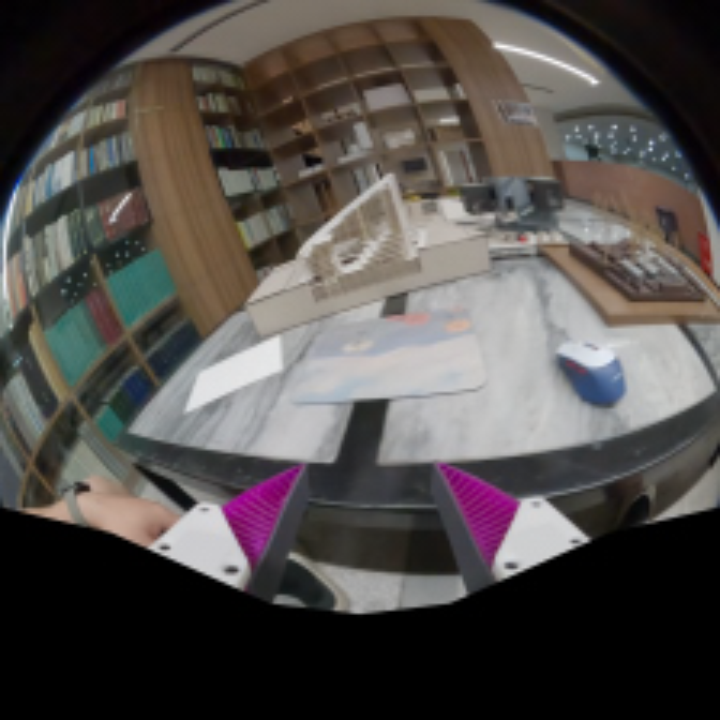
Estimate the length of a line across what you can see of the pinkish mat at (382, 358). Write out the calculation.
True size ~ 26.5 cm
Edge pixels: (300, 368), (476, 348)
Size in the image = sqrt((476 - 300)**2 + (368 - 348)**2) = 177 px
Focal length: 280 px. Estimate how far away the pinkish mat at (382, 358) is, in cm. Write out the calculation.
Distance = focal length * true size / size in the image = 280 * 26.5 / 177 = 41.9 cm
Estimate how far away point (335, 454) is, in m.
0.278
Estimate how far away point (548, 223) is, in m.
0.628
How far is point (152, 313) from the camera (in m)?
1.154
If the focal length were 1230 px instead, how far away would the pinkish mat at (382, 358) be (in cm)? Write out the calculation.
Distance = focal length * true size / size in the image = 1230 * 26.5 / 177 = 184.2 cm
